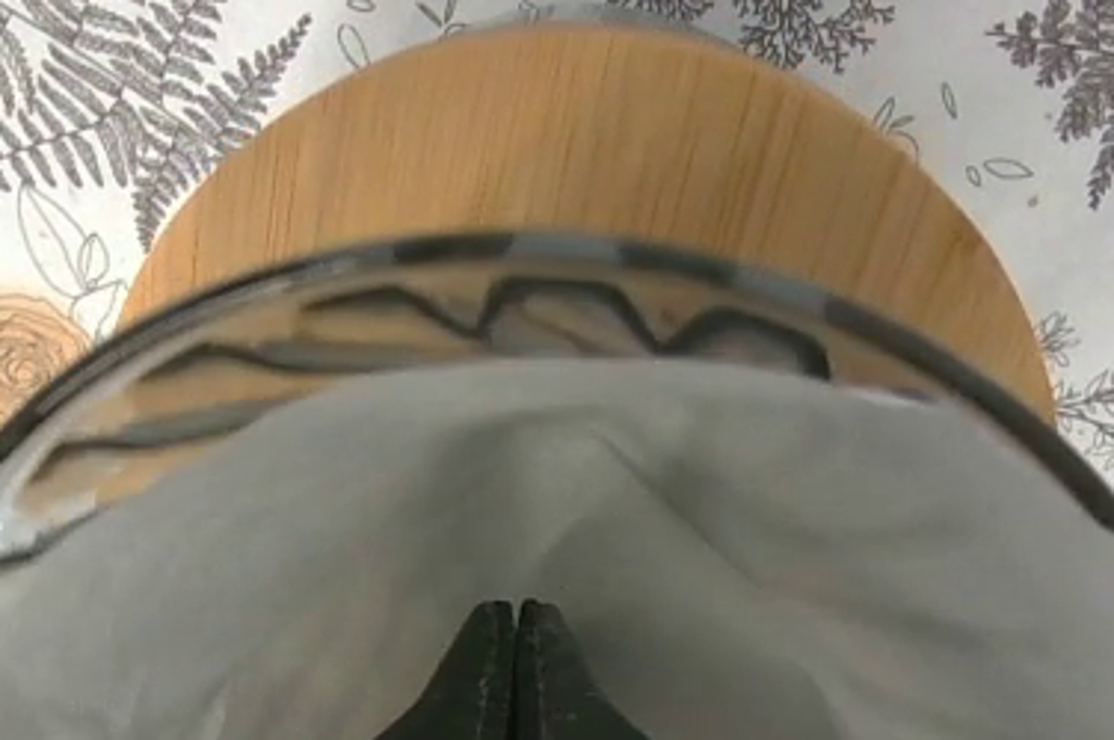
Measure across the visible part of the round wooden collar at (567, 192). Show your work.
True size: about 8.4 cm
Edges: (227, 158), (978, 235)
Apparent size = sqrt((978 - 227)^2 + (235 - 158)^2) = 755 px
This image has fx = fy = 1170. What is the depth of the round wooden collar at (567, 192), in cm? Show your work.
Distance = focal length * true size / apparent size = 1170 * 8.4 / 755 = 13.0 cm
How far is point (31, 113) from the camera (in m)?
0.236
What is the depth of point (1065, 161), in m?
0.221
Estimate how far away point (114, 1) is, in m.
0.225
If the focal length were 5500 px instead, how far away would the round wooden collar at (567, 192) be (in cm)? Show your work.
Distance = focal length * true size / apparent size = 5500 * 8.4 / 755 = 61.2 cm
